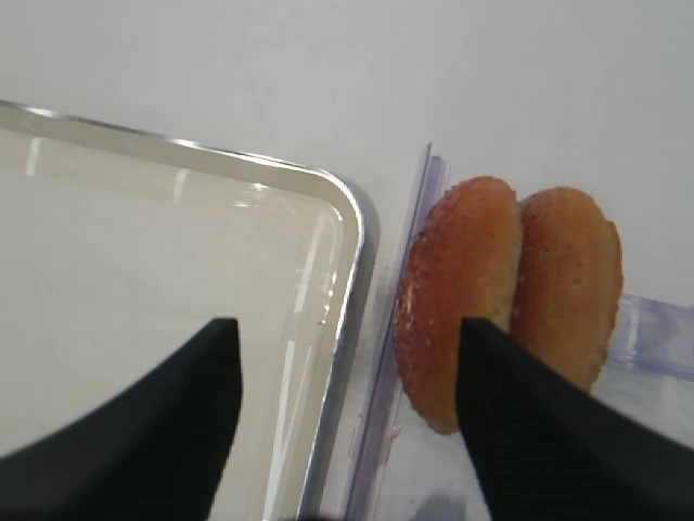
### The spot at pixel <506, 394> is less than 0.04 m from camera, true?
No

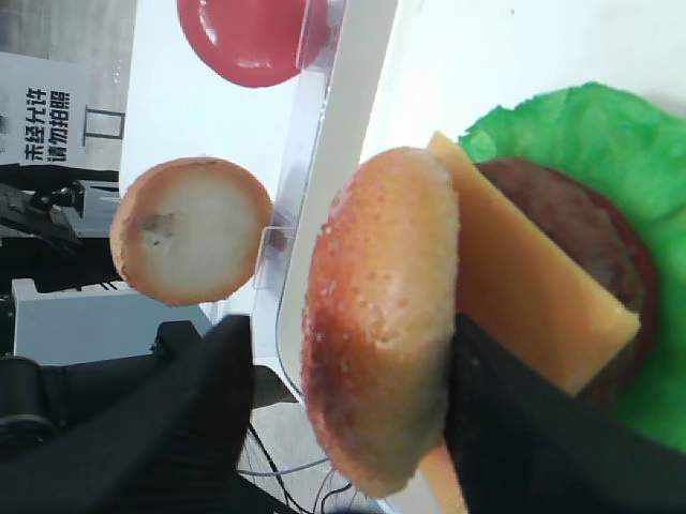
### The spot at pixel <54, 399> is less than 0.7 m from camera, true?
Yes

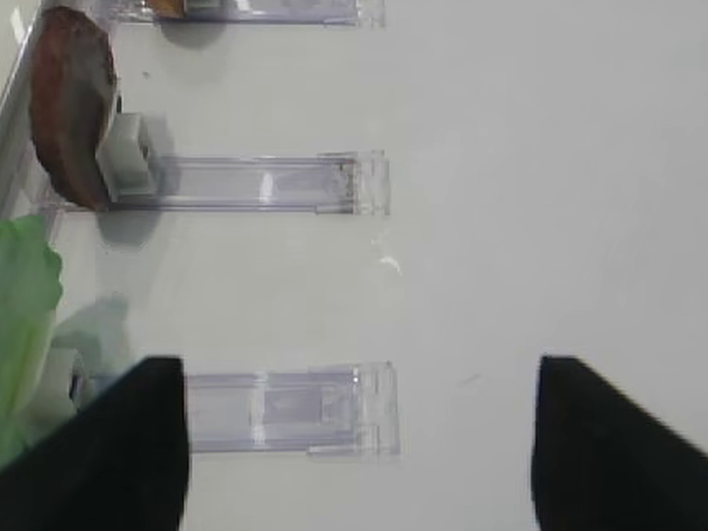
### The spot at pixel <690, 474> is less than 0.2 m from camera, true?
Yes

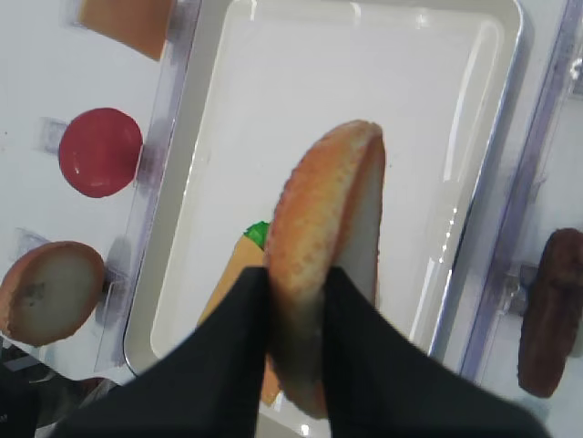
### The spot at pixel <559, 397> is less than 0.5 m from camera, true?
Yes

